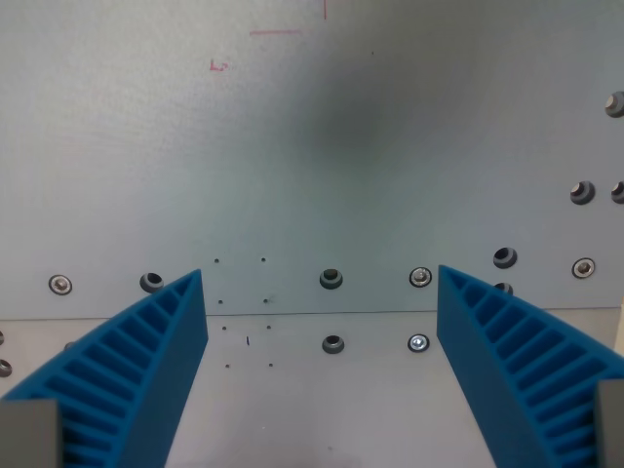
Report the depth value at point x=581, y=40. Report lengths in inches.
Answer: 16.2 inches, roughly.
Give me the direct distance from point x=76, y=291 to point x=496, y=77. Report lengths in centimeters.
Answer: Approximately 36.7 centimeters.
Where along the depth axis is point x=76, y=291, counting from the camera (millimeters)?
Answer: I'd estimate 491 millimeters.
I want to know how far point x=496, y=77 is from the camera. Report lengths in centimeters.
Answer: Roughly 42.3 centimeters.
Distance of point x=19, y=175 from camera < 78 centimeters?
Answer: Yes
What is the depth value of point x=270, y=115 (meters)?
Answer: Roughly 0.431 meters.
